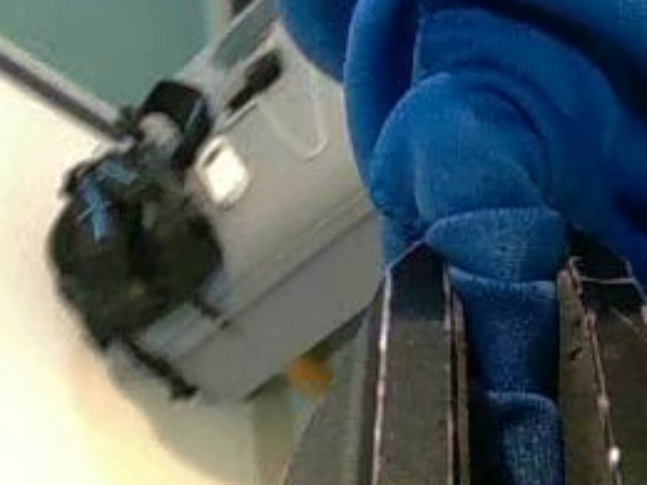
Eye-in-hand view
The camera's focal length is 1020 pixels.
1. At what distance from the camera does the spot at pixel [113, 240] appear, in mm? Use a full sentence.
The camera sees the spot at pixel [113, 240] at a depth of 1127 mm.
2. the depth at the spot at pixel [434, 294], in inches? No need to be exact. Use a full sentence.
The camera is separated from the spot at pixel [434, 294] by 3 in.
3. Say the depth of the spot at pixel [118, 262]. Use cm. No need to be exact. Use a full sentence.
The range from the camera to the spot at pixel [118, 262] is 112 cm.
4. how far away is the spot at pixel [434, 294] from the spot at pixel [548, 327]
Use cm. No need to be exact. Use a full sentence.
The direct distance between the spot at pixel [548, 327] and the spot at pixel [434, 294] works out to 1 cm.
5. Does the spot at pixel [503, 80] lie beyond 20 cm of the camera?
nope
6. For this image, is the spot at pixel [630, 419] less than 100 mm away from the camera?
yep
